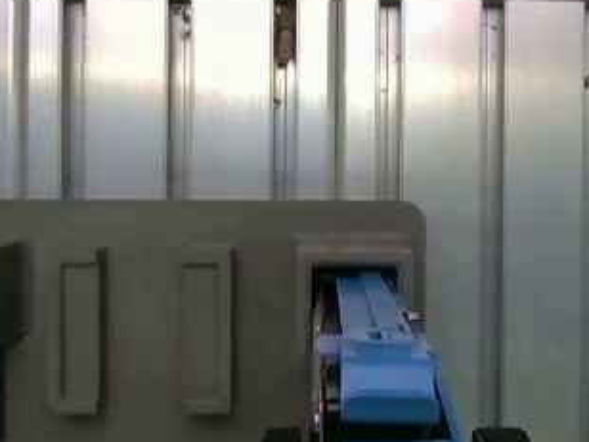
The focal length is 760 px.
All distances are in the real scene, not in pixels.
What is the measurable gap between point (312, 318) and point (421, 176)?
3.20 inches

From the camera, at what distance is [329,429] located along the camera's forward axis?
0.452 ft

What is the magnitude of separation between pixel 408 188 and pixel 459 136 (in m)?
0.03

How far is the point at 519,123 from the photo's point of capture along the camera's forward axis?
11.25 inches

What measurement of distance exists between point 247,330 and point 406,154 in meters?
0.09

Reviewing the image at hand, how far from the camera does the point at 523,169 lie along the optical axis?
287mm

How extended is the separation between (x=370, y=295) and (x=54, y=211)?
5.50 inches

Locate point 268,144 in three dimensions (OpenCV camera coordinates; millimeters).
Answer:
(-9, -29, 289)

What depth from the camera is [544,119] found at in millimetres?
285

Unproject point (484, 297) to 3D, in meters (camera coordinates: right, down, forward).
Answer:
(0.074, 0.029, 0.292)

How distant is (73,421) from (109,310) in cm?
4.3

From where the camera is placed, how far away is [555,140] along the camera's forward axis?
0.938 feet

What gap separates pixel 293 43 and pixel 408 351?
0.17 meters

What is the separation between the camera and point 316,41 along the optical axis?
28.6cm

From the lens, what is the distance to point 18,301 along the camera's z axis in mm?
281

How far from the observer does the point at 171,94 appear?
29.2cm

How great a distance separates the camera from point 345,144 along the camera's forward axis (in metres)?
0.29

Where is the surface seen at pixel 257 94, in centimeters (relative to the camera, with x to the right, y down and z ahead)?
(-1.4, -4.8, 28.8)
